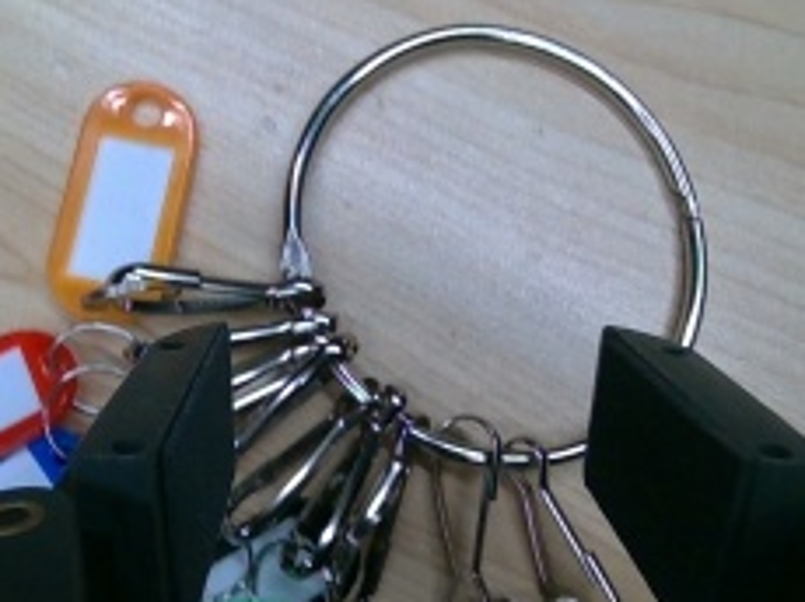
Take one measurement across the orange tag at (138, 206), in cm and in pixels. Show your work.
Real size ≈ 2.1 cm
Opposite edges: (69, 189), (181, 217)
Size in the image = √((181 − 69)² + (217 − 189)²) = 115 px
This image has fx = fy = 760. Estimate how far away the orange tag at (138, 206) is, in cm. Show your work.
Distance = focal length × real size ÷ size in the image = 760 × 2.1 ÷ 115 = 13.9 cm
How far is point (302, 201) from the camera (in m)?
0.147
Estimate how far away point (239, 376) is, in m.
0.138
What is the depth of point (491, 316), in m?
0.149
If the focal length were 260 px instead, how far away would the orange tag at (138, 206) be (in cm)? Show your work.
Distance = focal length × real size ÷ size in the image = 260 × 2.1 ÷ 115 = 4.7 cm
